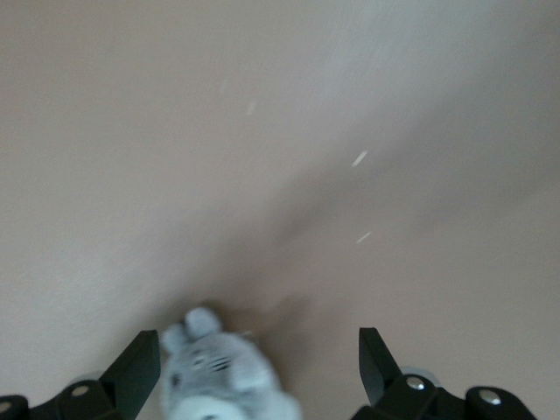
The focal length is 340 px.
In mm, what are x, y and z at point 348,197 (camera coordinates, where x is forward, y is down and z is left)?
(252, -10, -49)

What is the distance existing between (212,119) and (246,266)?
113mm

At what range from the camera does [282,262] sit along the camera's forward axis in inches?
10.27

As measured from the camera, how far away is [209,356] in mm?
231

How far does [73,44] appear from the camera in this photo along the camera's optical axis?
0.238 meters

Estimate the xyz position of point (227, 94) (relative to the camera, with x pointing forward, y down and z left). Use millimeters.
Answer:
(242, -84, 39)

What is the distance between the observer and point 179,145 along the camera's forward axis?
0.249 meters

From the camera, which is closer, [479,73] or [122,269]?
[479,73]

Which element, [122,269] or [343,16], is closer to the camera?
[343,16]

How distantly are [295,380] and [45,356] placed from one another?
207 millimetres

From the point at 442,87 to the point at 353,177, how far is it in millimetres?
88

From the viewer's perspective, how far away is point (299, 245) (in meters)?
0.259

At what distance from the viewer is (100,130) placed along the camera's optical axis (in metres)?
0.247

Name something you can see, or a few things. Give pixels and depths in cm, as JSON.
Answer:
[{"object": "grey plush toy", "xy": [223, 378], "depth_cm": 22.0}]

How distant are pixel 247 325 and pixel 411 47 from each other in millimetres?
239

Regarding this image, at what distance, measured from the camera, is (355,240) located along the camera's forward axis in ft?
0.843

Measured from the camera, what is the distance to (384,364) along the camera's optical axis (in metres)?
0.117
